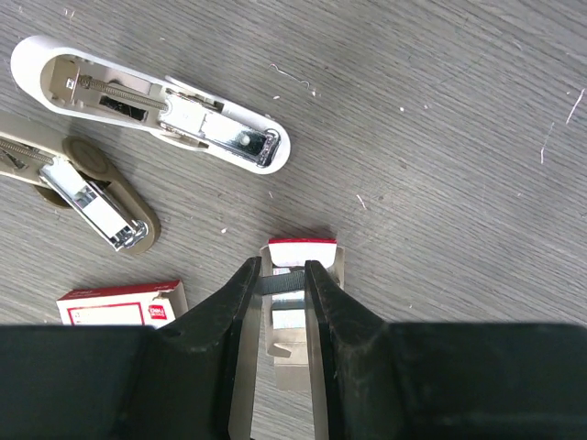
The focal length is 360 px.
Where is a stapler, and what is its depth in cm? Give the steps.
Location: (68, 170)
Edge pixels: (58, 205), (97, 147)
Size in the image = sqrt((97 - 58)**2 + (205 - 147)**2) = 70 px
Actual size ~ 3.4 cm
Distance = focal length * actual size / size in the image = 360 * 3.4 / 70 = 17.5 cm
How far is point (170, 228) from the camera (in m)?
0.200
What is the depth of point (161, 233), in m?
0.201
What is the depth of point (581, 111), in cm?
17.8
